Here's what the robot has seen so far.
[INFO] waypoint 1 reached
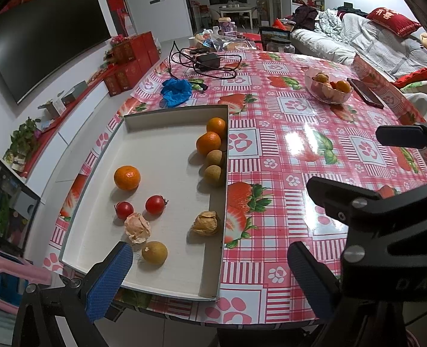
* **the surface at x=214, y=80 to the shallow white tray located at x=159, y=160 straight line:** 12 inches
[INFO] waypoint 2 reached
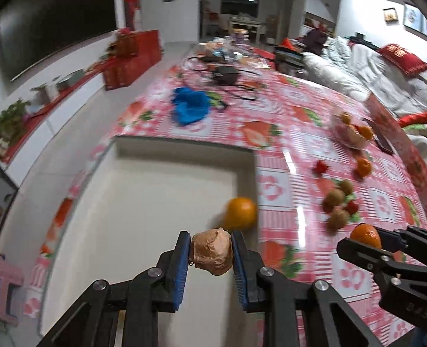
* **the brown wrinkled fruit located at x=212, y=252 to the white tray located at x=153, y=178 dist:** 7 inches
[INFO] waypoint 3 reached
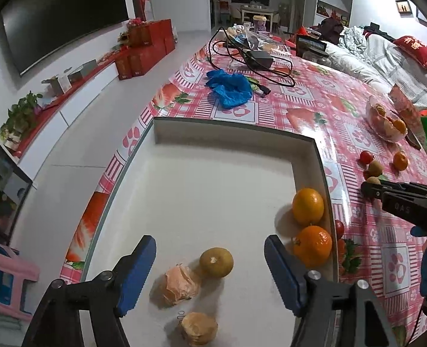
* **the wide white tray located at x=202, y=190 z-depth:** 8 inches
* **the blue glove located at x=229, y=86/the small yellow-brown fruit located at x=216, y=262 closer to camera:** The small yellow-brown fruit
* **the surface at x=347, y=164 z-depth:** 9 inches
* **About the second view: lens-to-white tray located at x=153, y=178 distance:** 9 inches
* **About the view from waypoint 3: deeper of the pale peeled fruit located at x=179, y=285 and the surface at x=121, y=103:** The surface at x=121, y=103
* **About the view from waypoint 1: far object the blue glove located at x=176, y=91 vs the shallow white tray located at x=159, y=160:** The blue glove
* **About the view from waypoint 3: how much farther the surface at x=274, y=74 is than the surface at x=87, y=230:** 11 inches
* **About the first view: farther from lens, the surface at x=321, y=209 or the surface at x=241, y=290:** The surface at x=321, y=209
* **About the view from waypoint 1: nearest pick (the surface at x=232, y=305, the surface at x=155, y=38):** The surface at x=232, y=305
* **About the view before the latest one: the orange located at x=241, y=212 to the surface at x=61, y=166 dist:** 52 inches
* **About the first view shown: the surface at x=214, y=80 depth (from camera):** 18 inches
